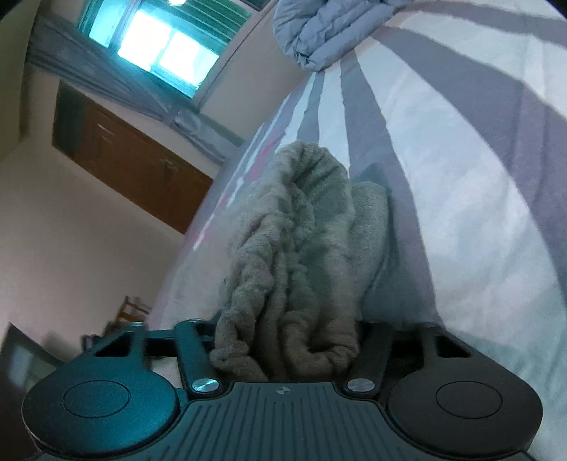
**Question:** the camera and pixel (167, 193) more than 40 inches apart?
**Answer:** yes

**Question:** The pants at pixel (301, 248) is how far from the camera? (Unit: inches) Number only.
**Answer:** 4.6

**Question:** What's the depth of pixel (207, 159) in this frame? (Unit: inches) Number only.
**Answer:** 72.2

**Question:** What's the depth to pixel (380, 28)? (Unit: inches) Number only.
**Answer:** 16.0

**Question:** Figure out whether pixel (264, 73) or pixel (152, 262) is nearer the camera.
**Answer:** pixel (264, 73)

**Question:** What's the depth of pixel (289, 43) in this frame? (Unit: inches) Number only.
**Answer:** 22.2

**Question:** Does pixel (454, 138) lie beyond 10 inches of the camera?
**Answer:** no

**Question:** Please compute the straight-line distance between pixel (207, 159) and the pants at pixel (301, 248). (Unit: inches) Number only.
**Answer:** 75.5

